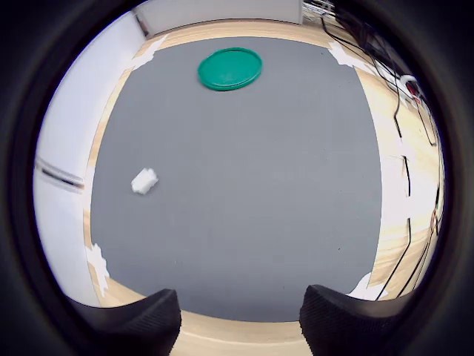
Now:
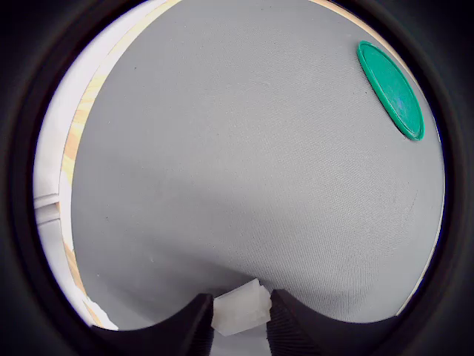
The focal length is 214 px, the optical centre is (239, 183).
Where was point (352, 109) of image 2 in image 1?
[184, 102]
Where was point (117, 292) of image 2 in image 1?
[109, 212]
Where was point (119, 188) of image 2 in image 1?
[116, 158]
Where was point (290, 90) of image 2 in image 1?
[161, 108]
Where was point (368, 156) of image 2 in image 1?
[191, 114]
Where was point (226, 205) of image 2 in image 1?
[144, 148]
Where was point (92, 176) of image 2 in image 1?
[105, 159]
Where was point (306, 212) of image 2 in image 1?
[167, 142]
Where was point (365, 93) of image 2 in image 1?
[194, 90]
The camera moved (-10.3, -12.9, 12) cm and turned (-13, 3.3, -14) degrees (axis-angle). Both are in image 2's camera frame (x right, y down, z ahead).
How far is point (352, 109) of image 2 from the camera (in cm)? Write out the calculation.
Match in image 1: (184, 102)
Lens distortion: too large to triangulate
Depth ≈ 8.0 cm
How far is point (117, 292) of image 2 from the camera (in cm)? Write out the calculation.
Match in image 1: (109, 212)
Lens distortion: too large to triangulate
Depth ≈ 9.0 cm
